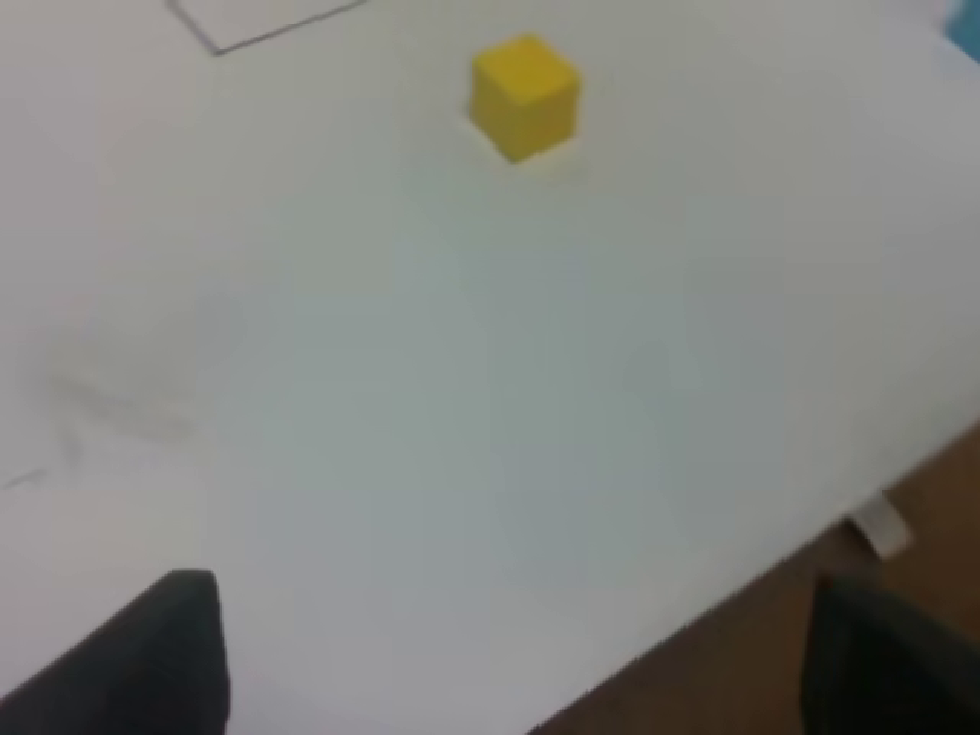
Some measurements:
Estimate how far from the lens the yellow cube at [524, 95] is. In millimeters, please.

446 millimeters

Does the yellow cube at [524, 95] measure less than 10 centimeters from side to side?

Yes

